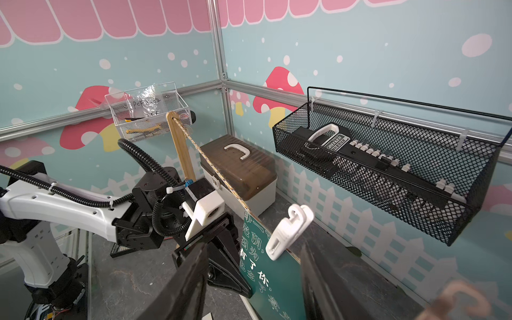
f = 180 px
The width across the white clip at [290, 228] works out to 1.7 centimeters.
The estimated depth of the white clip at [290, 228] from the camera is 13.8 centimeters.
